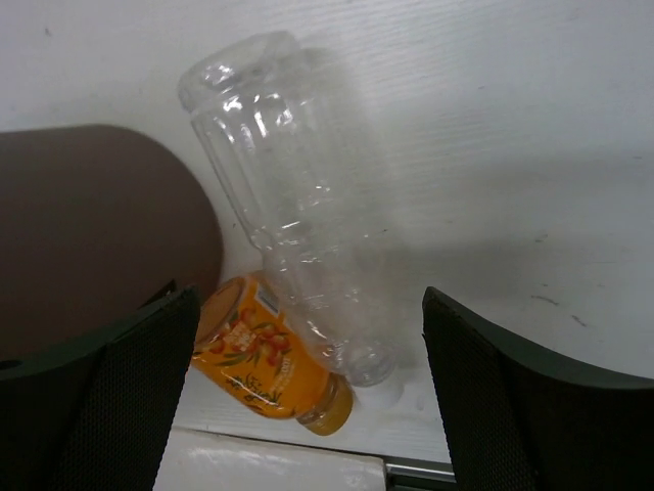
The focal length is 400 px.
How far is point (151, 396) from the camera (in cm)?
10.9
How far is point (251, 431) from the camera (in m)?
0.356
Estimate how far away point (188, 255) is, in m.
0.255
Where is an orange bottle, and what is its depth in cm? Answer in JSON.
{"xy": [248, 352], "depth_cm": 22.4}
